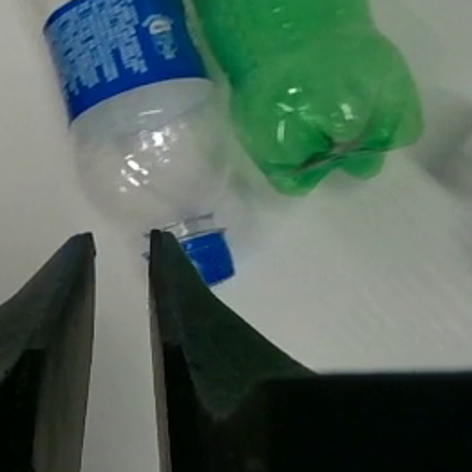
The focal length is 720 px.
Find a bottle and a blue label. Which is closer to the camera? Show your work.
Bottle: at (326, 100), depth: about 21.8 cm
Blue label: at (116, 40), depth: about 25.1 cm
Comparison: 21.8 < 25.1
Answer: bottle
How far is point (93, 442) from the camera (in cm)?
29.9
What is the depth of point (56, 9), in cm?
26.3
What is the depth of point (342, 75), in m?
0.219
